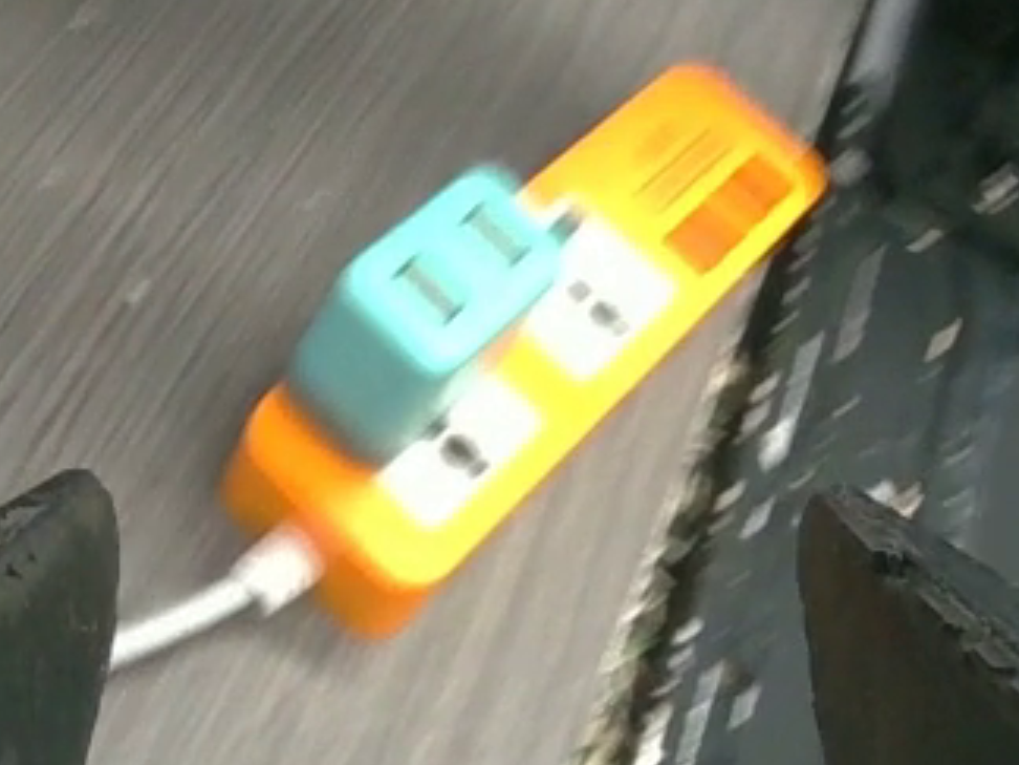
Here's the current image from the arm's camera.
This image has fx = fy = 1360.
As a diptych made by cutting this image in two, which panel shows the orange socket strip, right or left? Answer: right
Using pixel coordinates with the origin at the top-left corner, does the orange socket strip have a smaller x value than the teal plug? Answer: no
